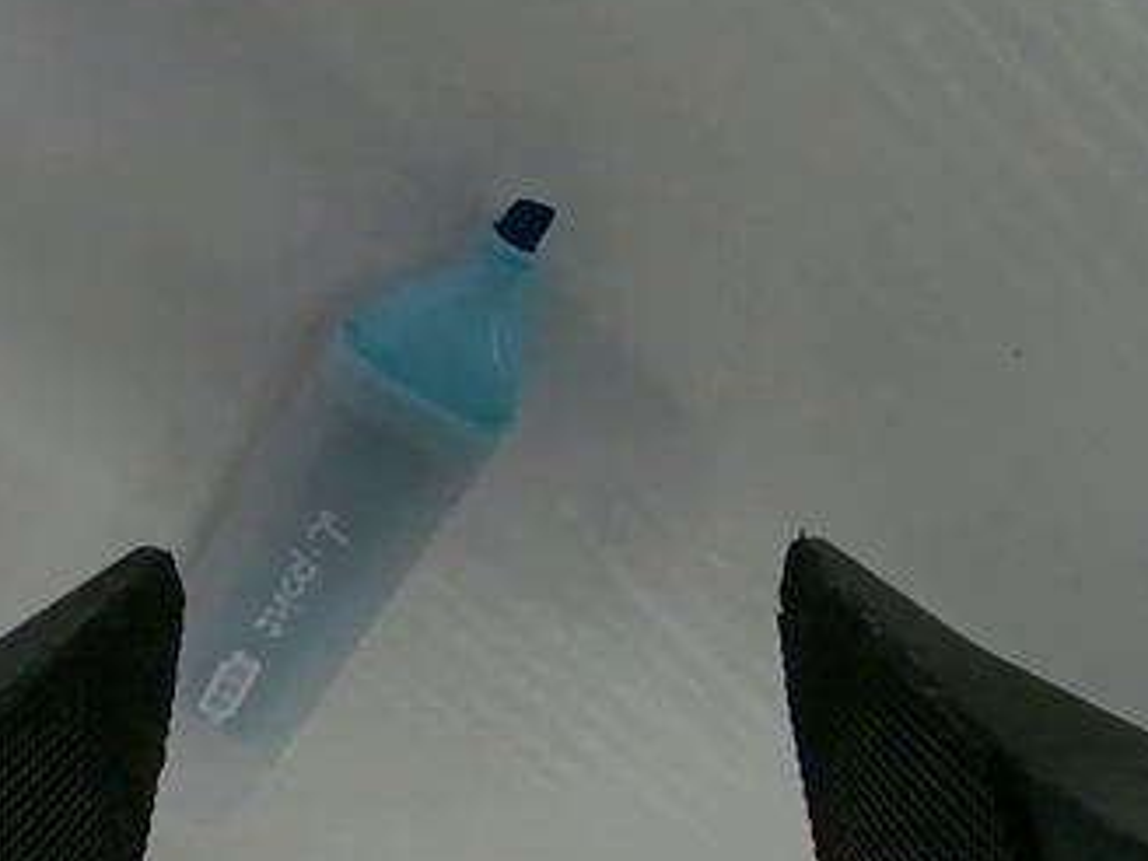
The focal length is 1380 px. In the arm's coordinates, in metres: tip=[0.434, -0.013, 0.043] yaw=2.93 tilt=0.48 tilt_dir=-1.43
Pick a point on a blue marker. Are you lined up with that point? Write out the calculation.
Blue marker: pixel (337, 505)
Spot straight below the gripper: (510, 463)
Offset right in the picture ≈ -0.019 m
Offset up in the picture ≈ -0.002 m
Picture right, in the arm's axes = (cos(yaw), sin(yaw)) = (cos(2.93), sin(2.93)) = (-0.978, 0.210)
Picture up, in the arm's axes = (-sin(yaw), cos(yaw)) = (-0.210, -0.978)
Move = offset right × picture right + offset up × picture up = -0.019 × (-0.978, 0.210) + (-0.002) × (-0.210, -0.978) = (0.019, -0.002) m
Target = tip + move = (0.434, -0.013) + (0.019, -0.002) = (0.453, -0.015) m
Length of the move = √(0.019² + (-0.002)²) = 0.019 m
Lined up (within 0.02 m)? 0.019 < 0.02, so yes
